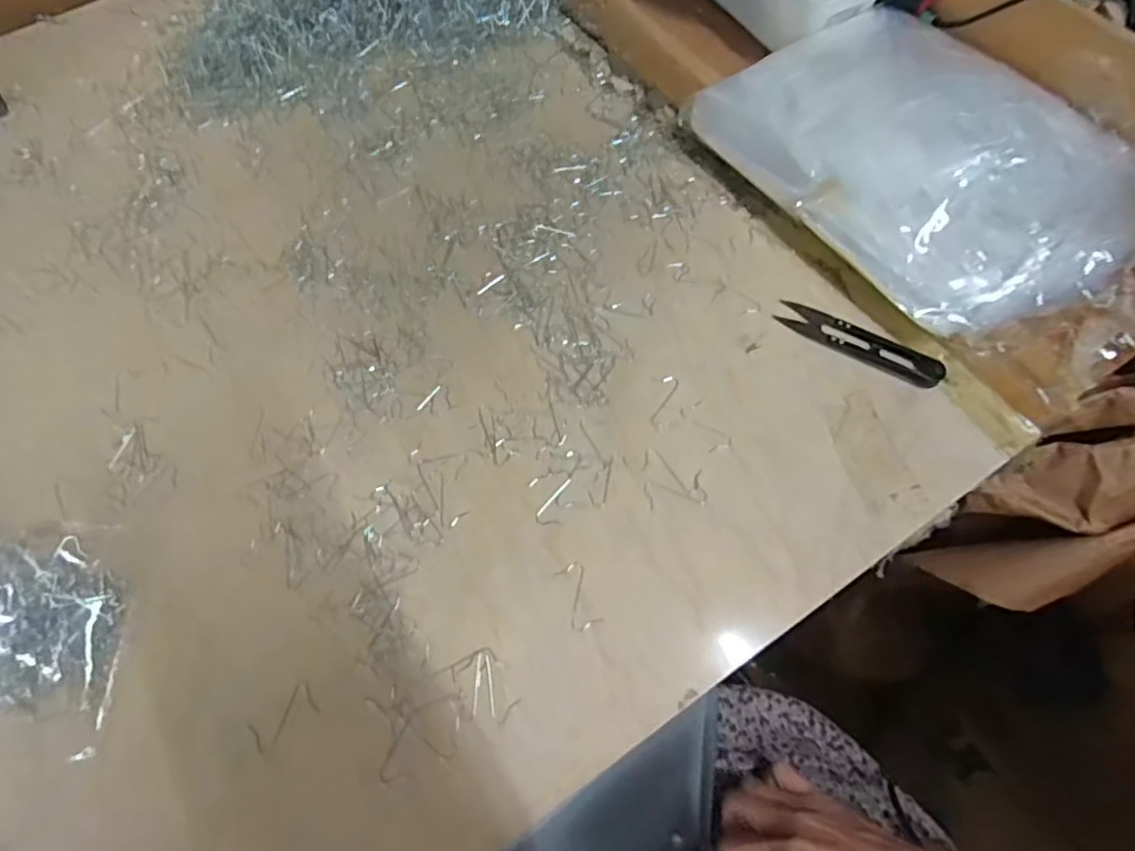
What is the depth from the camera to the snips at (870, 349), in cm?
39.3
